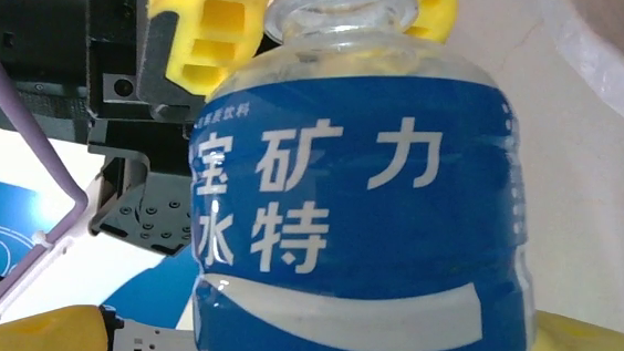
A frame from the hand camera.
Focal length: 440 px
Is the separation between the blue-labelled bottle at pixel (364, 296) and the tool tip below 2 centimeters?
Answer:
No.
